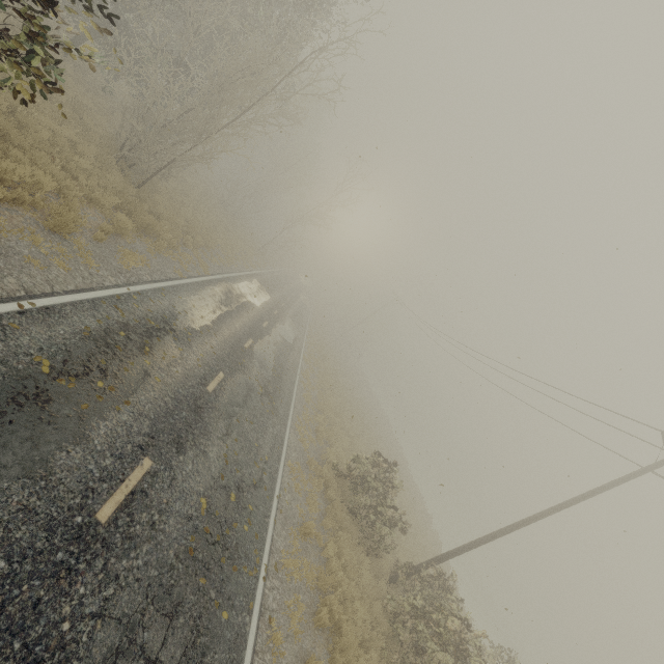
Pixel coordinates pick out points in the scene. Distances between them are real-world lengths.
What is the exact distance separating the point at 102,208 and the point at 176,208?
7.46m

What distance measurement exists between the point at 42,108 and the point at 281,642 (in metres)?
17.4

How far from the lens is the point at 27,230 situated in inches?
298

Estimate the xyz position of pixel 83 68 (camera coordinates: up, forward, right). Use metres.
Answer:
(14.63, 18.47, -13.82)

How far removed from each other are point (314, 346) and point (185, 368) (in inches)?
936

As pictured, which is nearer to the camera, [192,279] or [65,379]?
[65,379]

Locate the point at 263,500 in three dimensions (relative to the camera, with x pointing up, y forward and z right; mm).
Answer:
(-4558, 8977, -1865)

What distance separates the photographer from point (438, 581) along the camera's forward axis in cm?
1221

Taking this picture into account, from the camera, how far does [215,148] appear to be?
1537 cm

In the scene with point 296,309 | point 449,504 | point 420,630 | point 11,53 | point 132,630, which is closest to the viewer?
point 132,630

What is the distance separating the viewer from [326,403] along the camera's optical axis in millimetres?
21250

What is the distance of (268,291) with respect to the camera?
27.6m

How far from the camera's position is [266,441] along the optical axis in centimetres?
1115

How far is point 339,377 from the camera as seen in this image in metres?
32.4

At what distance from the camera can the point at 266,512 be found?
8.81 meters

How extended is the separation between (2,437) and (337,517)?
33.9 feet

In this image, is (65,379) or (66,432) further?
(65,379)

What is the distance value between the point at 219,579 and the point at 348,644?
4.41 m

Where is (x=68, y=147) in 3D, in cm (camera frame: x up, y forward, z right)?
(652, 1175, -931)

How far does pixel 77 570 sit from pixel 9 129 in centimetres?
1077

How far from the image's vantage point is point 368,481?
14.5m

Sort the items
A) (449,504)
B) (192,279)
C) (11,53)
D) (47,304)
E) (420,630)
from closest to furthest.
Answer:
1. (11,53)
2. (47,304)
3. (420,630)
4. (192,279)
5. (449,504)

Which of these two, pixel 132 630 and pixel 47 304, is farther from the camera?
pixel 47 304
